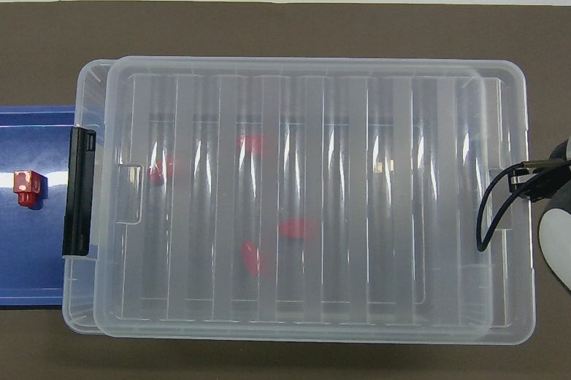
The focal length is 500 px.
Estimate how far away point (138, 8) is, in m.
0.892
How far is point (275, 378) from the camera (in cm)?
82.7
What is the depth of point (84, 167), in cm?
69.7
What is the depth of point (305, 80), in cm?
70.4
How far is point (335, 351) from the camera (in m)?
0.833
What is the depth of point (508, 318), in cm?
65.4
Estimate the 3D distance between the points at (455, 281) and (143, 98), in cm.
49.6
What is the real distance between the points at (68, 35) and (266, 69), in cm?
41.6
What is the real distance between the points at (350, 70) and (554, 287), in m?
0.509
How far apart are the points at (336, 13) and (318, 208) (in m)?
0.411
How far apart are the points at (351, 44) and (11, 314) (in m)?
0.748
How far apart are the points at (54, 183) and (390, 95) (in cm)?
56.8
